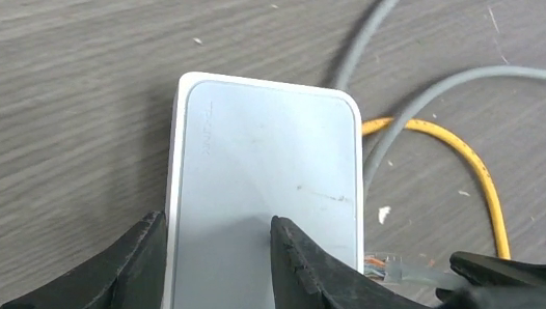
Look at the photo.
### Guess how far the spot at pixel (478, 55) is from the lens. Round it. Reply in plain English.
The spot at pixel (478, 55) lies at roughly 11 inches from the camera.

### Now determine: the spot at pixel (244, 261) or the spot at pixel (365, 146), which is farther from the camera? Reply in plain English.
Between the spot at pixel (365, 146) and the spot at pixel (244, 261), the one that lies farther from the camera is the spot at pixel (365, 146).

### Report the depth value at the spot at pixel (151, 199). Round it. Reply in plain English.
From where the picture was taken, the spot at pixel (151, 199) is about 7 inches away.

